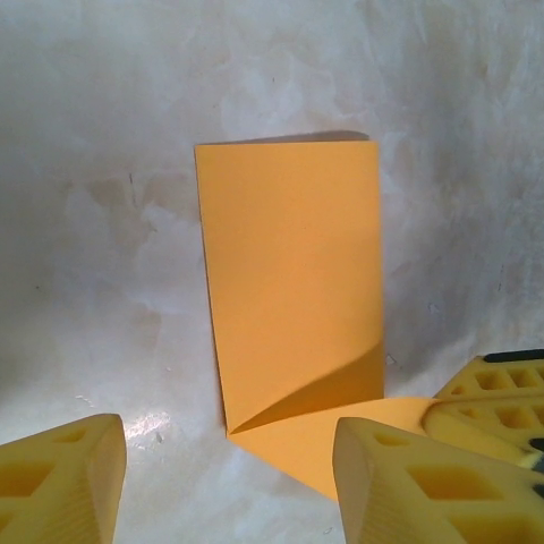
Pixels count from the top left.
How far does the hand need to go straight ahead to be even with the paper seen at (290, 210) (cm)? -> 8.9 cm
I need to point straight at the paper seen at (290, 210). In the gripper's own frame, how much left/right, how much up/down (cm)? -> Right by 2.2 cm, up by 2.2 cm
